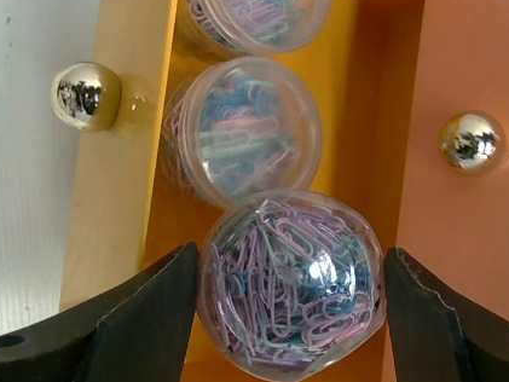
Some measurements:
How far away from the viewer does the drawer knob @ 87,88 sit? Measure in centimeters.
14.7 cm, roughly.
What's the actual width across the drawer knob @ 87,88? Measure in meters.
Somewhere near 0.021 m.
